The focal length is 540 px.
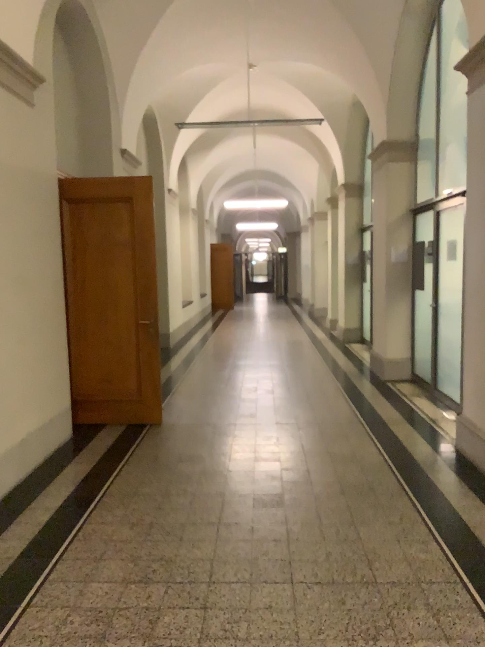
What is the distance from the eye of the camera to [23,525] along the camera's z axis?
3209 millimetres

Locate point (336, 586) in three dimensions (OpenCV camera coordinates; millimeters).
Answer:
(437, 1252, 2566)

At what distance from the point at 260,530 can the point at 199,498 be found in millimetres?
586

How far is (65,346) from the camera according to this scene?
15.9 feet

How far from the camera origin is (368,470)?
396 cm

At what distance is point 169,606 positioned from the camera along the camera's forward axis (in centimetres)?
244

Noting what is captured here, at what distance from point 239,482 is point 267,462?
42 cm

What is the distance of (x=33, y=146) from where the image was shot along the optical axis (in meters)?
4.14

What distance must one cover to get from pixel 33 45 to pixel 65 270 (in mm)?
1781

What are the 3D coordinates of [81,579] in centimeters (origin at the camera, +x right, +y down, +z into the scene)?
(-80, 126, 266)

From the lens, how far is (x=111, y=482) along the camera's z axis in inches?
150

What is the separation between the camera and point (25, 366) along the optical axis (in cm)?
400

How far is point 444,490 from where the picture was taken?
3.57 m

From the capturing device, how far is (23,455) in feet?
12.8

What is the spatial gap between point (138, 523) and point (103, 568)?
48cm

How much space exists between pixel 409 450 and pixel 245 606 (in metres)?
2.36

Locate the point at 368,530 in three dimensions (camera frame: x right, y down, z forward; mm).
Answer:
(710, 1185, 3076)

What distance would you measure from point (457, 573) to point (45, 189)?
3961 millimetres
